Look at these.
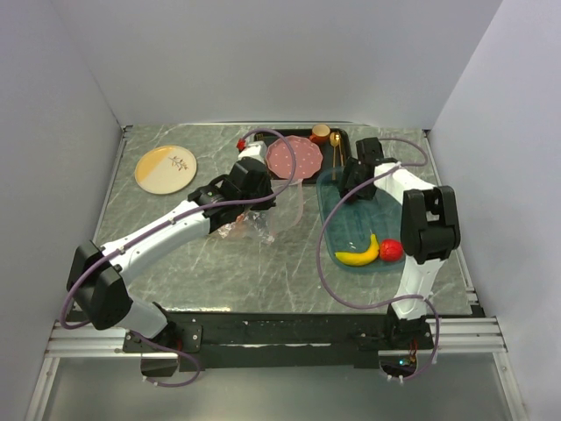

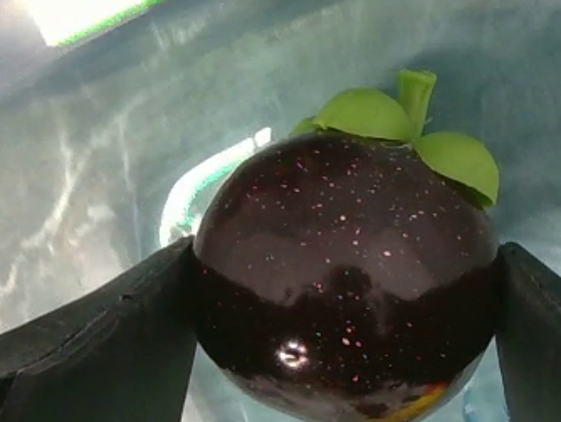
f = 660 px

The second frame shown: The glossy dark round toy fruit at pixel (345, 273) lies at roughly five inches from the camera.
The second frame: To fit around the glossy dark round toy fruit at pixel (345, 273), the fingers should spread three inches.
